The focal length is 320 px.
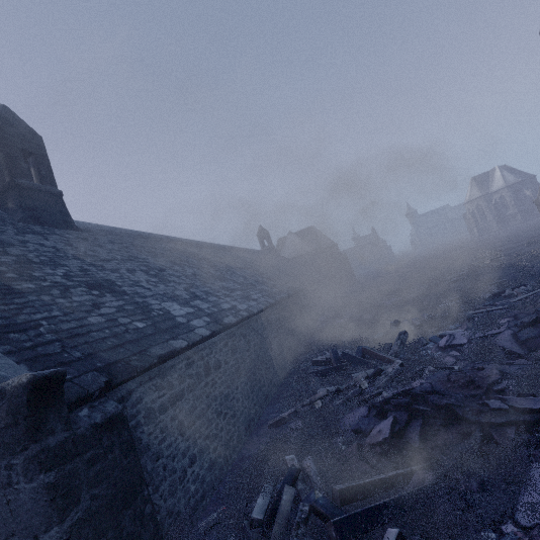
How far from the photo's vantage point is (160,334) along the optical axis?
6.89 m

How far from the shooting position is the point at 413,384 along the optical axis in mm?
7150

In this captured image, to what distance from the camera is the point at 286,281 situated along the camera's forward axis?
23.0 metres

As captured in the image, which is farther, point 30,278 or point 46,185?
point 46,185

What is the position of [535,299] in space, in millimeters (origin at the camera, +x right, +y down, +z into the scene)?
(8207, 929, 9748)

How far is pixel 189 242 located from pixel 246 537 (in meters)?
20.7

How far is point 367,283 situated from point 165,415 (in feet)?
144

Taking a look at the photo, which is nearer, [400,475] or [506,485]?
[506,485]

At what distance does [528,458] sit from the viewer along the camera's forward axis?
3.97 metres

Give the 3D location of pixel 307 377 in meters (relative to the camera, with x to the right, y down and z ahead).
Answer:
(1.22, 3.42, 10.29)

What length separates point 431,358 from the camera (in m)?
8.19

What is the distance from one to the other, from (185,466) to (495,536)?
15.3 ft

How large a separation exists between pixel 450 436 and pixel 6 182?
46.9 ft

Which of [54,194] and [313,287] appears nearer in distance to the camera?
[54,194]

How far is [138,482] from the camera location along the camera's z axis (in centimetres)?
442

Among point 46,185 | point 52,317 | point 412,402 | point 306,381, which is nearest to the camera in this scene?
point 412,402

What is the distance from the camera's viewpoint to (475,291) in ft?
44.9

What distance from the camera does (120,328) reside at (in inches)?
254

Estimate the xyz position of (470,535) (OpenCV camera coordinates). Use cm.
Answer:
(203, 268, 325)

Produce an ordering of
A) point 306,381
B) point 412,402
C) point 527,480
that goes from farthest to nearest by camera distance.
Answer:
1. point 306,381
2. point 412,402
3. point 527,480

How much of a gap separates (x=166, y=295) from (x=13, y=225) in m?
5.32

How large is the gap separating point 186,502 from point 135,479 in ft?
5.66

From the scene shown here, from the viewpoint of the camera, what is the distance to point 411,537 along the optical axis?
346 cm
